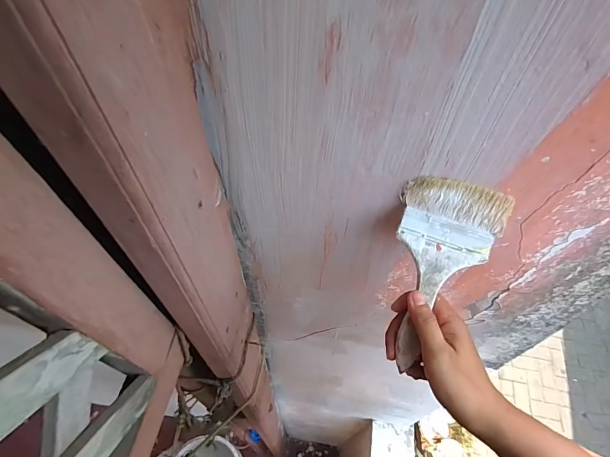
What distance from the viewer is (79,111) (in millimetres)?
186

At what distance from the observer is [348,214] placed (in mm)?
409

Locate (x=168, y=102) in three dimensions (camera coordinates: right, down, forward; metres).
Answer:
(-0.093, -0.087, 0.253)

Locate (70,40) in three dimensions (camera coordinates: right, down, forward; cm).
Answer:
(-10.2, -8.3, 16.5)

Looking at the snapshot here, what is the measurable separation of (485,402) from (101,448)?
344mm

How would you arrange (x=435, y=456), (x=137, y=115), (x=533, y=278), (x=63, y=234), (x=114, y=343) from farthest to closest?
(x=435, y=456) > (x=533, y=278) > (x=114, y=343) > (x=63, y=234) > (x=137, y=115)

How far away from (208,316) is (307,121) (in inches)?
9.67

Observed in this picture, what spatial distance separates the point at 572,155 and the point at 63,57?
35.4 centimetres

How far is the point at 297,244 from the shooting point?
480mm

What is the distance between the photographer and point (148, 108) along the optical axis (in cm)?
22.9

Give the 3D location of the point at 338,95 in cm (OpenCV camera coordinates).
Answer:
(2.8, -10.8, 28.7)

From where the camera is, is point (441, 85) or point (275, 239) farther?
point (275, 239)

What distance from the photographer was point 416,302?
34.0 cm

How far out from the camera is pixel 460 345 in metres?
0.314

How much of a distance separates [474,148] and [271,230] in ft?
0.868

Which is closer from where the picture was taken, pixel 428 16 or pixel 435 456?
pixel 428 16

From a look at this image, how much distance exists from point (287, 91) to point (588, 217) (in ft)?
1.042

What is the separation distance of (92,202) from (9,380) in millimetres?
116

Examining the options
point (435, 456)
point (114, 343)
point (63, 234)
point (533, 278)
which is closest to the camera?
point (63, 234)

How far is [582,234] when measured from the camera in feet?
1.155

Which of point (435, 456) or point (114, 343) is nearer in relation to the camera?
point (114, 343)

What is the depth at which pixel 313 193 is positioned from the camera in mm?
389

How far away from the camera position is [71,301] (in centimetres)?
26.1
